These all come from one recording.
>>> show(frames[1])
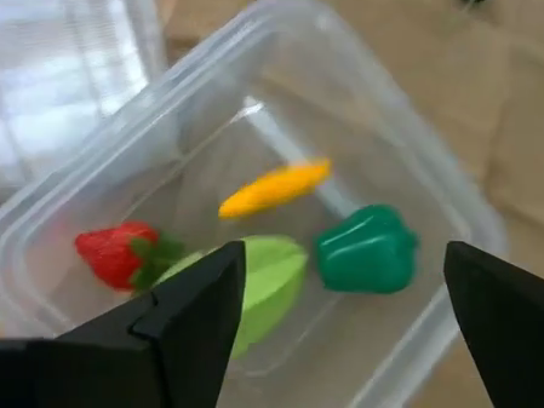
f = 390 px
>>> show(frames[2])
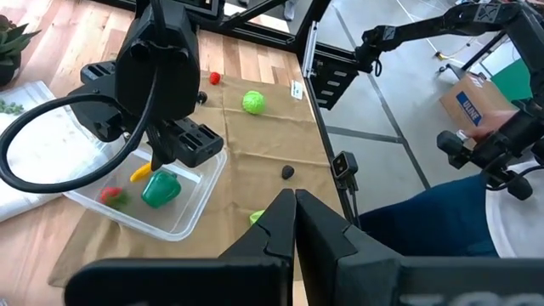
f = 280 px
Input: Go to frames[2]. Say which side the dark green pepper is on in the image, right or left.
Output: Left
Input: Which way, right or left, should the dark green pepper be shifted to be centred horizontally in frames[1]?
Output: Left
